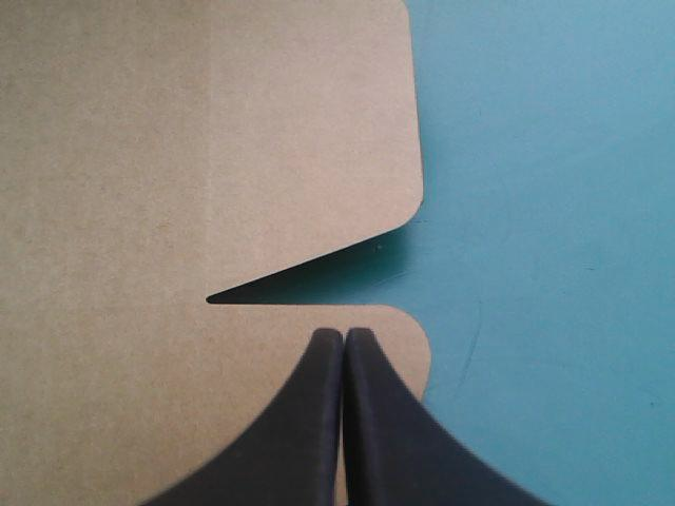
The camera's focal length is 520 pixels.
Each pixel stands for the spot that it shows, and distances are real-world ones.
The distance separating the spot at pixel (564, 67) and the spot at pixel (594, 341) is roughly 160 millimetres.
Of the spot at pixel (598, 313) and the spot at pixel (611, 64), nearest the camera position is the spot at pixel (598, 313).
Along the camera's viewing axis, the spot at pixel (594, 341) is 231 millimetres out.
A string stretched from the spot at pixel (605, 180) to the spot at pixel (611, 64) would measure 80 millimetres.
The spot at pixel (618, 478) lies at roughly 207 millimetres from the camera.
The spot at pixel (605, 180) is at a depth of 267 millimetres.
